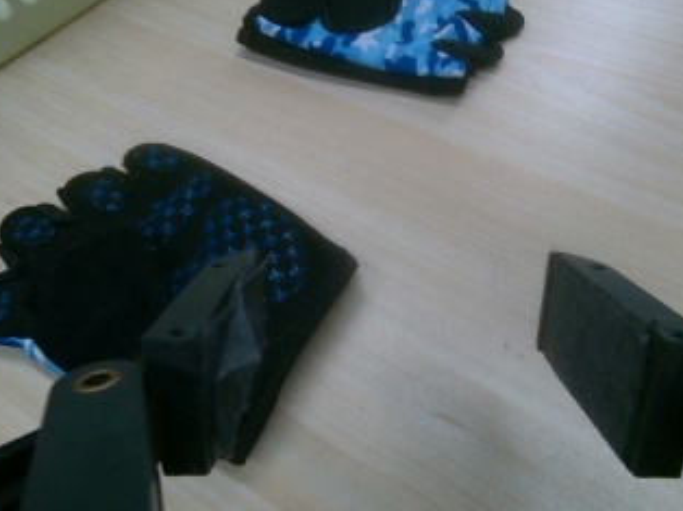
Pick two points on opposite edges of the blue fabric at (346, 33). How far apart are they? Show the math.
True span ≈ 9.5 cm
Edges: (264, 33), (479, 33)
Apparent span = 479 − 264 = 215 px
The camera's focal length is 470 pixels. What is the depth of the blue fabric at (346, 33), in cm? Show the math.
Depth = focal length × true span / apparent span = 470 × 9.5 / 215 = 20.8 cm
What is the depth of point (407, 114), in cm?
19.6
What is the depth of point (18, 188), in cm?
18.9
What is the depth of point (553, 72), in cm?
20.3
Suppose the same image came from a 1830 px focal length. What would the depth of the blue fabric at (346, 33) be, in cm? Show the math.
Depth = focal length × true span / apparent span = 1830 × 9.5 / 215 = 80.9 cm
